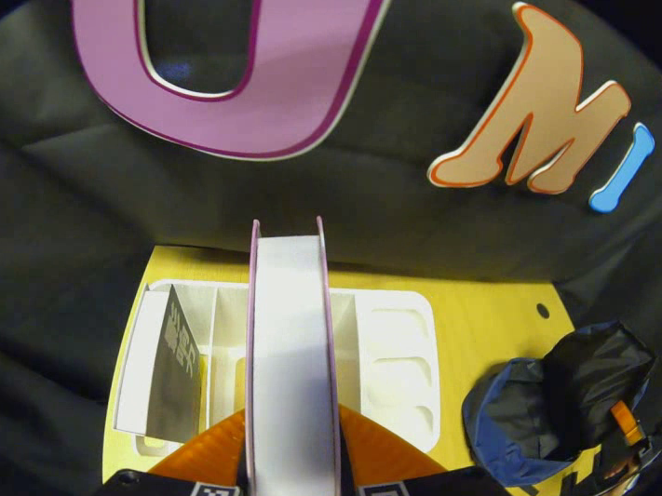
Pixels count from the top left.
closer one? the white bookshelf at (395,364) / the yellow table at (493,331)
white bookshelf
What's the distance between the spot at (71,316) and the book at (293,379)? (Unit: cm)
55.8
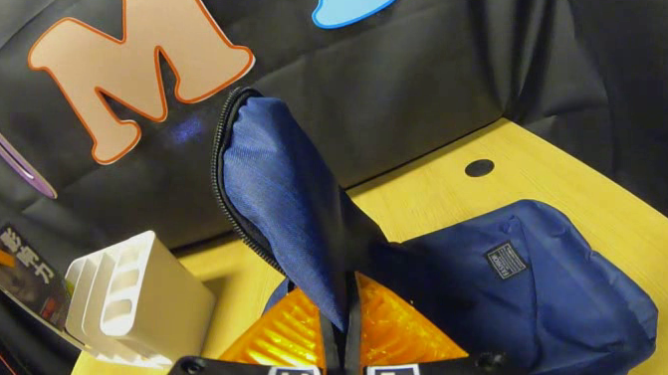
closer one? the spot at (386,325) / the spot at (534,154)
spot at (386,325)
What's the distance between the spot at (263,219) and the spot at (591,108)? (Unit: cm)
74.4
